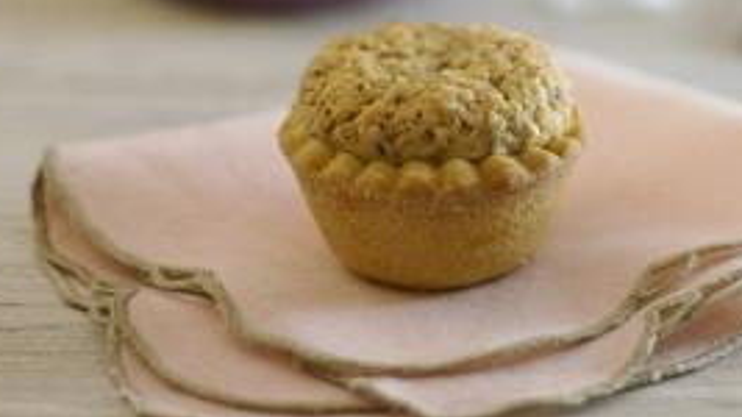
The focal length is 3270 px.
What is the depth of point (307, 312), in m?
0.48
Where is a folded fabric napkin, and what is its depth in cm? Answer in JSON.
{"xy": [434, 354], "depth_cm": 47.1}
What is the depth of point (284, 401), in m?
0.46
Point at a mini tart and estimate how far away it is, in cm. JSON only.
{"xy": [432, 151], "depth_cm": 47.9}
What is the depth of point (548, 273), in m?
0.49
